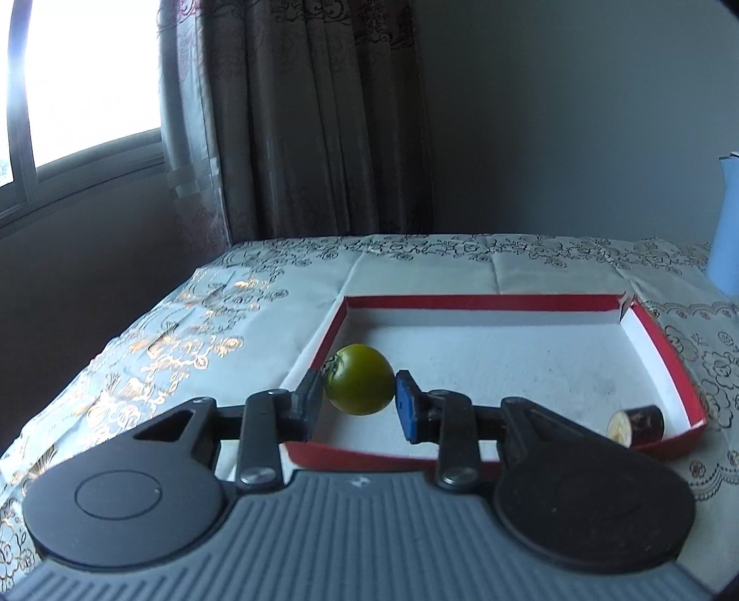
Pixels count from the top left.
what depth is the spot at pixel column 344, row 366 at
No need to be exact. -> 15 cm
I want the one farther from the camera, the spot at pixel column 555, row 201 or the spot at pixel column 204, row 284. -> the spot at pixel column 555, row 201
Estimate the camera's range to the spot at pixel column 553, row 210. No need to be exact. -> 103 cm
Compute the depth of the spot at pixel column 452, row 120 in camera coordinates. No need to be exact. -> 110 cm
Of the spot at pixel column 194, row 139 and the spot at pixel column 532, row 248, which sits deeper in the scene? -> the spot at pixel column 194, row 139
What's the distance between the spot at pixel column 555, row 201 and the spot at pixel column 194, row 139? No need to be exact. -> 109 cm
